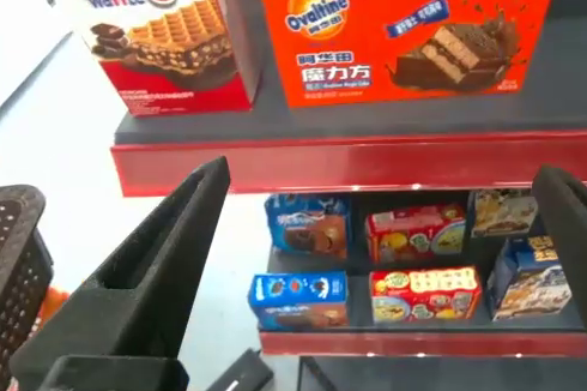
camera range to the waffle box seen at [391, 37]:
0.24 meters
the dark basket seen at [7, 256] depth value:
0.29 meters
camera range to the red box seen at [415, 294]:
0.52 meters
